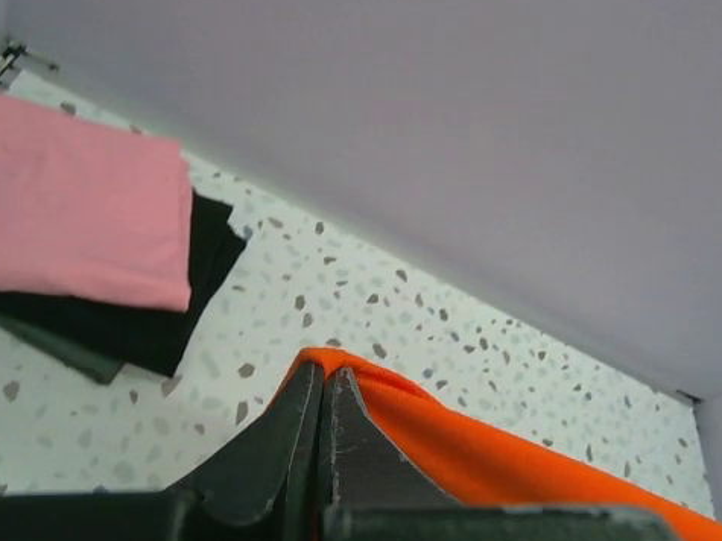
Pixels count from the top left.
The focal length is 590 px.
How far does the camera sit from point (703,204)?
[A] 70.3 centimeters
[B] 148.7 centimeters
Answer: [A] 70.3 centimeters
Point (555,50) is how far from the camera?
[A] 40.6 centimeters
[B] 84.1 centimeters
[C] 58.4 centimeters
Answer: [C] 58.4 centimeters
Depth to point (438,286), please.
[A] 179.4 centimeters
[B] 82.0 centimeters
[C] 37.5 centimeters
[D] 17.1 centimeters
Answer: [B] 82.0 centimeters
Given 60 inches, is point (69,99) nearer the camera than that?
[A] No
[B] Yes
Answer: [B] Yes
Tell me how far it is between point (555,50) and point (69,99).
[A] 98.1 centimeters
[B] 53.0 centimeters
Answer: [B] 53.0 centimeters
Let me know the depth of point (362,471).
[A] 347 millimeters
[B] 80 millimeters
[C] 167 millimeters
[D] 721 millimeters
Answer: [B] 80 millimeters
